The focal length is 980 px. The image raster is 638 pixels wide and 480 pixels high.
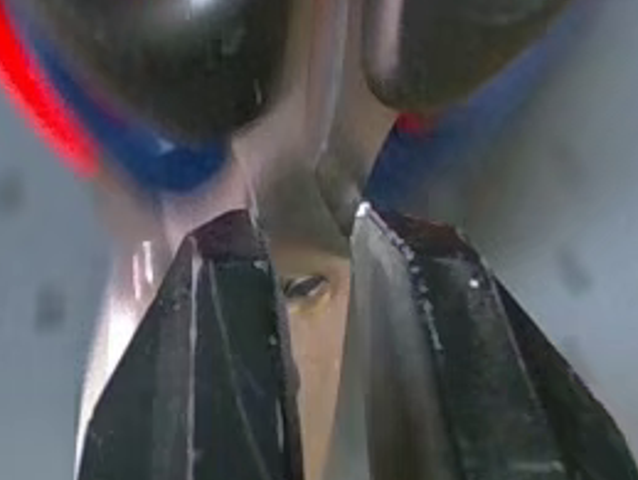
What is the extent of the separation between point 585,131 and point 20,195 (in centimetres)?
9.5

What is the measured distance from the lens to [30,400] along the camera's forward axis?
0.172m

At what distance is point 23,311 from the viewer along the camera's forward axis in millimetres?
161

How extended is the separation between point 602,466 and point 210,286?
32 millimetres

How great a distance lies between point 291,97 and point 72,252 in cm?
7.4

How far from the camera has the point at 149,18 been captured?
0.084 metres

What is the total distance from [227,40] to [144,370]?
30mm

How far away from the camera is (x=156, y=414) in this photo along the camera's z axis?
0.231 ft

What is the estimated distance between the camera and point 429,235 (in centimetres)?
8.8

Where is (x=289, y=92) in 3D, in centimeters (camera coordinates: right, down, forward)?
(-0.3, -1.4, 9.3)

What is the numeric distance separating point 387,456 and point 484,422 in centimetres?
1.5

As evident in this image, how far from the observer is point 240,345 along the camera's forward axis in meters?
0.075

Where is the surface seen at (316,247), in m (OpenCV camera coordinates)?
(0.000, 0.001, 0.105)

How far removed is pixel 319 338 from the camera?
0.376 feet

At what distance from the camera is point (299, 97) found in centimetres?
9.5

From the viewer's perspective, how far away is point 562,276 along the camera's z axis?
18.7 centimetres

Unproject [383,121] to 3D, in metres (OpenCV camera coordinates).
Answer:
(0.006, -0.012, 0.099)
